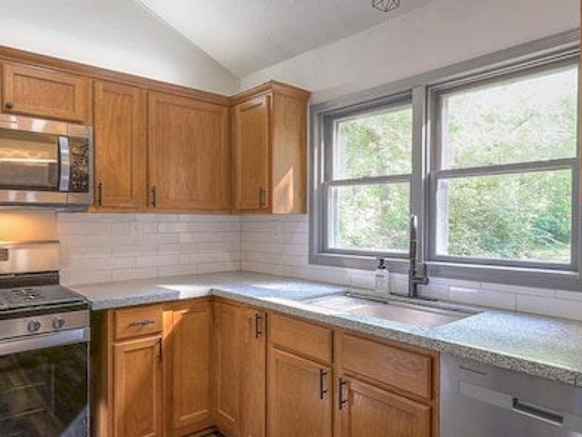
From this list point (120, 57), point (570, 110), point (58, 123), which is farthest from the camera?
point (120, 57)

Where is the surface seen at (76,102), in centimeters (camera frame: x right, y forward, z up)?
(-120, 245, 65)

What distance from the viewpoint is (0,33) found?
97.9 inches

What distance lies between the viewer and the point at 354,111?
2.80m

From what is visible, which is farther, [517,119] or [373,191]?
[373,191]

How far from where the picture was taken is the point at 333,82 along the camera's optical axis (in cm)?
279

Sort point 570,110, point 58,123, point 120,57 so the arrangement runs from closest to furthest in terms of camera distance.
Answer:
point 570,110, point 58,123, point 120,57

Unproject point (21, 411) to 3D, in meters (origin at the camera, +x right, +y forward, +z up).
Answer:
(-1.21, 1.96, -0.86)

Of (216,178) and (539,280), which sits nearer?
(539,280)

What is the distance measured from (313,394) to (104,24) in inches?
103

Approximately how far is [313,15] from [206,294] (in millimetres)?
1778

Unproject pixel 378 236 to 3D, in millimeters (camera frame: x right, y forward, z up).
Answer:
(543, 2690, -111)

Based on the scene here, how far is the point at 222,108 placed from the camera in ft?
10.2

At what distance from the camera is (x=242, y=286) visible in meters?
2.64

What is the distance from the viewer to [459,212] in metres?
2.29

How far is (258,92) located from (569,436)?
2.40 meters

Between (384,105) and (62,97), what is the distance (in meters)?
1.84

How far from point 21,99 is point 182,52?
49.9 inches

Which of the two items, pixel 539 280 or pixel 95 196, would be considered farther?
pixel 95 196

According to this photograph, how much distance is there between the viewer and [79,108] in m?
2.46

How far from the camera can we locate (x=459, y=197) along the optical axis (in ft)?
7.49

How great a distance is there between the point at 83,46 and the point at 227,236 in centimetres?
163

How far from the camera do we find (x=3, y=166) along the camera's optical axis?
7.12 ft
